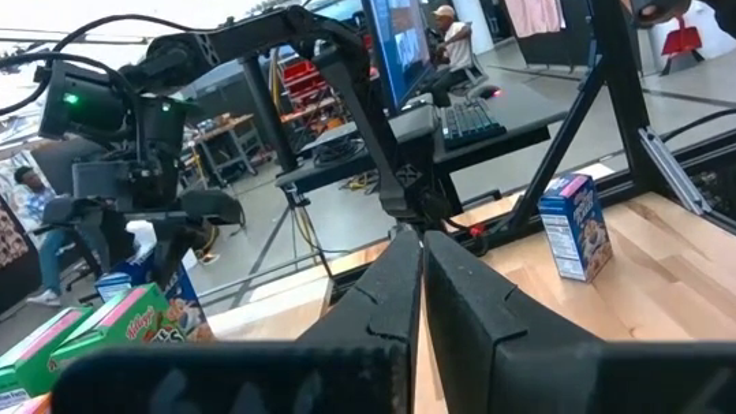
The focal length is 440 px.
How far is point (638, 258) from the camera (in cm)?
57.3
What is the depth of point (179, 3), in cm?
437.4
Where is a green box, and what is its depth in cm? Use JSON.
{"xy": [17, 379], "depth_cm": 29.7}
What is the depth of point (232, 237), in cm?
467.5
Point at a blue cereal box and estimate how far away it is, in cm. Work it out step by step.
Position in the image: (570, 207)
Edge pixels: (561, 175), (589, 280)
Span in the image = sqrt((589 - 561)**2 + (280 - 175)**2) = 109 px
True span ~ 14.0 cm
Depth = focal length * true span / span in the image = 440 * 14.0 / 109 = 56.5 cm
